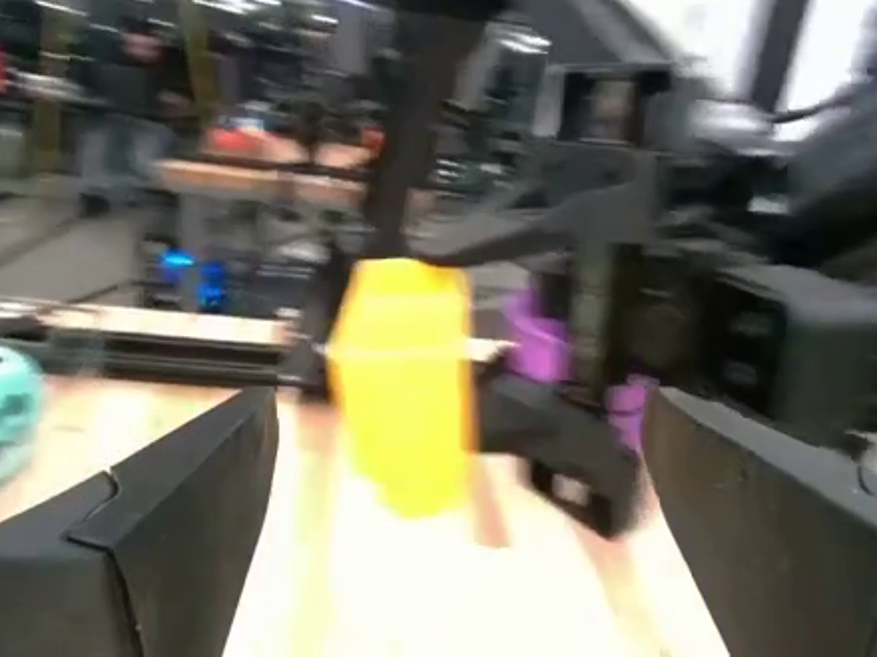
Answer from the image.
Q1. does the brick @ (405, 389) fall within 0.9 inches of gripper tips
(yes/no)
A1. No

